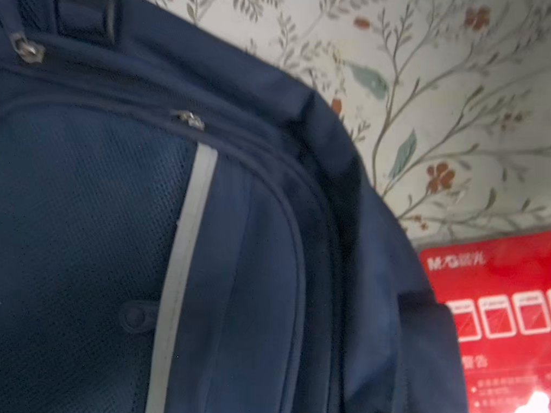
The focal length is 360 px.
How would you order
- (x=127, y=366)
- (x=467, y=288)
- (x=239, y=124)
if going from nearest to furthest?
(x=127, y=366) < (x=239, y=124) < (x=467, y=288)

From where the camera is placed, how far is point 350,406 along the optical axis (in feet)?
0.53

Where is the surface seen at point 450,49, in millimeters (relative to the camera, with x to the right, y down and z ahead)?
(97, -84, 240)

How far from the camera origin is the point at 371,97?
232 millimetres

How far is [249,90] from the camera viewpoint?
0.17 metres

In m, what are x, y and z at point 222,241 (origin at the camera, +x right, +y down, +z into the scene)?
(-0.024, 0.014, 0.157)

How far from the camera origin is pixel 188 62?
0.17 m

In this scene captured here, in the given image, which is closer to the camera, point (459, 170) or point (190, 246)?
point (190, 246)

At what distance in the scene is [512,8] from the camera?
9.68 inches

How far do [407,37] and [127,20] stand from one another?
0.529ft

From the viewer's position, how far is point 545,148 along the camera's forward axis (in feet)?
0.77

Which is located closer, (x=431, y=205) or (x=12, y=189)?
(x=12, y=189)

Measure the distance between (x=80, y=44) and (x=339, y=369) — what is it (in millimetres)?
187

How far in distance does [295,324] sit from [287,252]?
0.03 metres

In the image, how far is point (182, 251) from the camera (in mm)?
154

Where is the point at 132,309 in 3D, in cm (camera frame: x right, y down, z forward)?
(-6.2, 4.2, 14.8)

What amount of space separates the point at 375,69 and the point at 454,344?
0.477 ft

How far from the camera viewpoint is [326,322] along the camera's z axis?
0.16 m

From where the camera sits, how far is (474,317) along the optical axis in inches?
8.31

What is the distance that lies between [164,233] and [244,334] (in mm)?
54

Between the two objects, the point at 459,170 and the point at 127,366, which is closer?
the point at 127,366

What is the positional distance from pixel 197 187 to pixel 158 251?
0.103 feet

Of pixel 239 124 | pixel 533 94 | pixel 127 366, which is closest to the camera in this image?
pixel 127 366
